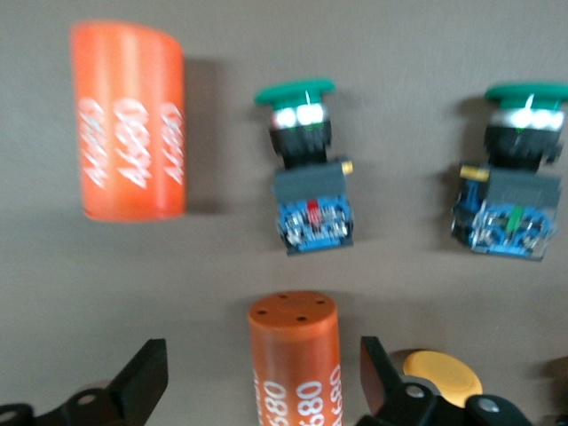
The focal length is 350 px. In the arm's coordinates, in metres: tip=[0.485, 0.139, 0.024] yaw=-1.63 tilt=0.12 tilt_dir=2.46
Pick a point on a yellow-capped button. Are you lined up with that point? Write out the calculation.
Yellow-capped button: pixel (440, 374)
Going straight down, the gripper lands at: (265, 346)
Gap right in the image ≈ 0.090 m
Gap up in the image ≈ -0.024 m
Image right, in the arm's axes = (cos(yaw), sin(yaw)) = (cos(-1.63), sin(-1.63)) = (-0.059, -0.998)
Image up, in the arm's axes = (-sin(yaw), cos(yaw)) = (0.998, -0.059)
Move = gap right · image right + gap up · image up = 0.090 · (-0.059, -0.998) + (-0.024) · (0.998, -0.059) = (-0.029, -0.088) m
New position = tip + move = (0.485, 0.139) + (-0.029, -0.088) = (0.456, 0.051) m
Distance to move = √((-0.029)² + (-0.088)²) = 0.093 m
Lined up (within 0.02 m)? 0.093 ≥ 0.02, so no
